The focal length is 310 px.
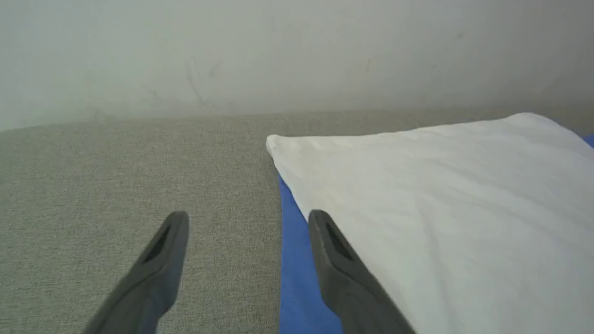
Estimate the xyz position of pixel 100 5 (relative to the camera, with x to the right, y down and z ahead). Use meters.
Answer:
(-0.242, -0.200, 0.354)

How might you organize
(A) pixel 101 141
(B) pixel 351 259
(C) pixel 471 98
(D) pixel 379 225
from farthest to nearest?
1. (C) pixel 471 98
2. (A) pixel 101 141
3. (D) pixel 379 225
4. (B) pixel 351 259

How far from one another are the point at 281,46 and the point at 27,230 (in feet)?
1.18

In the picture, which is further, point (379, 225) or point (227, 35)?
point (227, 35)

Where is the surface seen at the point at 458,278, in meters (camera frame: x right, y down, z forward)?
(0.120, 0.084, 0.244)

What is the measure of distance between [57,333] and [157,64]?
350mm

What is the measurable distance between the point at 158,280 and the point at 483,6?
0.51 meters

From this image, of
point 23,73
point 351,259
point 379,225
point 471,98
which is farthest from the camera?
point 471,98

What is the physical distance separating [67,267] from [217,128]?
21.3 cm

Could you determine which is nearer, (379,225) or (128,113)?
(379,225)

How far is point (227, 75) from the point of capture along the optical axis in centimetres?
44.8

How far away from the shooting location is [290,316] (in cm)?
20.9

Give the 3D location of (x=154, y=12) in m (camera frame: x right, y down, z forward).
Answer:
(-0.179, -0.195, 0.370)

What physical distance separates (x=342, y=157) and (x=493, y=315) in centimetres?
18.3

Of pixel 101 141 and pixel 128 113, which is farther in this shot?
pixel 128 113

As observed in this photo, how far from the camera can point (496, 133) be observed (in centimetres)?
41.3

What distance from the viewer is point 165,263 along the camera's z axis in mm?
77

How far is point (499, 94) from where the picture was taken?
53.7cm

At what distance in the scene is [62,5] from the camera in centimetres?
34.6

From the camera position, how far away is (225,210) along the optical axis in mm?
273

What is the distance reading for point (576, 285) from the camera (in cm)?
25.1

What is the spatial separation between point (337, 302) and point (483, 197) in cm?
28.4

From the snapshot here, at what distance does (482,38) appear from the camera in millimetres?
459
